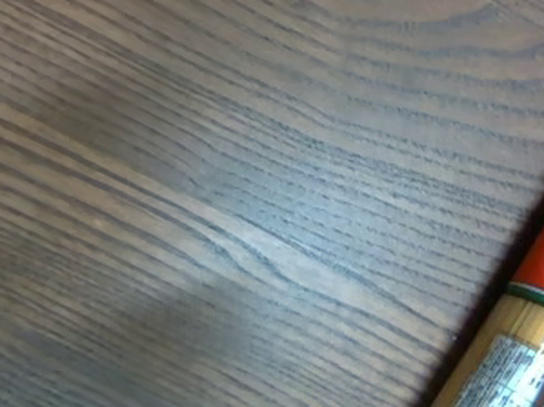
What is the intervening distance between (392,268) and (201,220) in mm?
77

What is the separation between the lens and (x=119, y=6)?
22.0 centimetres

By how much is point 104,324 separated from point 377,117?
131 mm

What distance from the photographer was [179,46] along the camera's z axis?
224 millimetres

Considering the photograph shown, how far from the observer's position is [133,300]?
215 mm

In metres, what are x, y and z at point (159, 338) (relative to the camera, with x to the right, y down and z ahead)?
(-0.043, 0.051, 0.217)

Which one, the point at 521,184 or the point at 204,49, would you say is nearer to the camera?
the point at 204,49

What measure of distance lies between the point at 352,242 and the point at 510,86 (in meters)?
0.090

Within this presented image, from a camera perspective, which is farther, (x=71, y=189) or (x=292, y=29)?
(x=292, y=29)

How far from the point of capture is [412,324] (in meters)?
0.238

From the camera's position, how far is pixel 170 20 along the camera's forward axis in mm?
224

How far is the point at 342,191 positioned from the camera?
0.235 meters

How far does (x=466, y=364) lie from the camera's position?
0.751ft

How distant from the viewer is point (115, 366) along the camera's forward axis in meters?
0.213

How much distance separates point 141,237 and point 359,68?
107 mm

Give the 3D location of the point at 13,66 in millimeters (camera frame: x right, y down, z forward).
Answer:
(-96, -51, 210)

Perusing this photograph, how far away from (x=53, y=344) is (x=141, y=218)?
57mm

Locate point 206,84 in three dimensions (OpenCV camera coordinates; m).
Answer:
(-0.026, -0.045, 0.225)

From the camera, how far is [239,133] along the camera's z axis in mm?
227

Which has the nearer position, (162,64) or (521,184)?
(162,64)

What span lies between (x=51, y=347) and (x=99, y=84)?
10.0 centimetres
